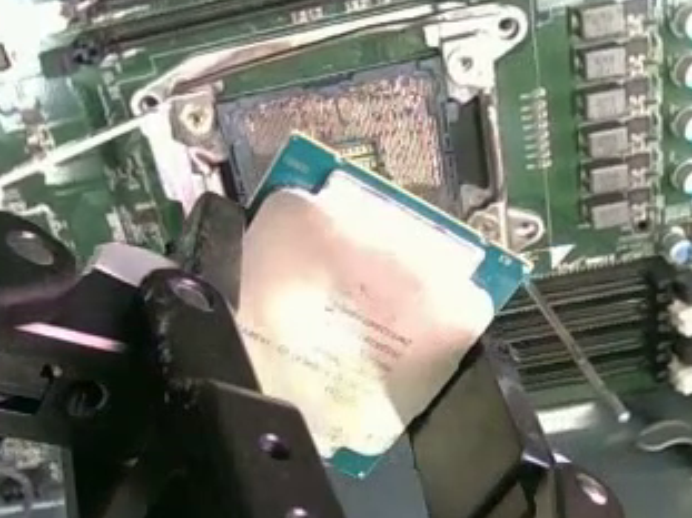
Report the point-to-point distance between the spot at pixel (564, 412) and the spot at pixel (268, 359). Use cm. 16 cm
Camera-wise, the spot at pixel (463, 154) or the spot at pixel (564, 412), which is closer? the spot at pixel (463, 154)
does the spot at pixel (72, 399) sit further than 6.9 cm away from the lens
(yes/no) yes
